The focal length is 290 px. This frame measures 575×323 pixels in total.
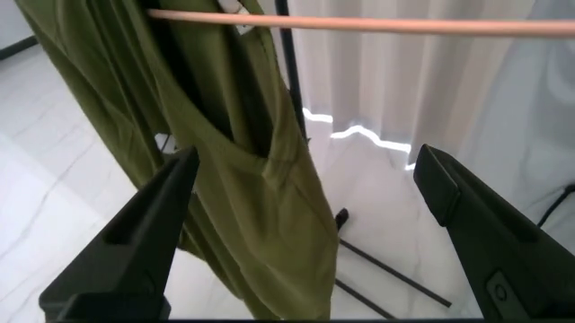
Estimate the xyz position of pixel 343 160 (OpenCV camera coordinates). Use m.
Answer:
(0.277, -0.015, 1.392)

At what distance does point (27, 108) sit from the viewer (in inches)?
86.61

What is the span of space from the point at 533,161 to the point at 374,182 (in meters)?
0.900

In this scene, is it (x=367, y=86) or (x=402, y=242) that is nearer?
(x=402, y=242)

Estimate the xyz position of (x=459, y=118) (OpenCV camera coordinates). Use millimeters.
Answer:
(666, -171, 1103)

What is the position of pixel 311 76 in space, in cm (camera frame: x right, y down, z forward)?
(12.5, -42.4, 141.6)

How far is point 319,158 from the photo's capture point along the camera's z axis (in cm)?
142.3

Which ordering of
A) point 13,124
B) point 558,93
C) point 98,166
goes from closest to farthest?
point 558,93 → point 98,166 → point 13,124

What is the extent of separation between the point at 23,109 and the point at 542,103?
9.863ft

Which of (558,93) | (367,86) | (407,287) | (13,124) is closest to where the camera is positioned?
(558,93)

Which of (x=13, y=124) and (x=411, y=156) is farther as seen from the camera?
(x=13, y=124)

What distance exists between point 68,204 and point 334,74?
1.499 metres

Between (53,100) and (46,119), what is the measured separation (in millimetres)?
254

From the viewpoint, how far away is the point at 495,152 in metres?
0.450

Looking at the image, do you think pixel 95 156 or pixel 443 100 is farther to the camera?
pixel 95 156

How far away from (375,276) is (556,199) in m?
0.769

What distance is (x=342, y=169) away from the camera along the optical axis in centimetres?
135.8

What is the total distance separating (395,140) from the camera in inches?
54.08

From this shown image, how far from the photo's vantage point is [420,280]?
38.89 inches

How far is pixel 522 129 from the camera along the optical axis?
15.98 inches

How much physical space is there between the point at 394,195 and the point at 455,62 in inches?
21.71

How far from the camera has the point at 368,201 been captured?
1224 mm

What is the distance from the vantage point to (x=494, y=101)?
0.444m
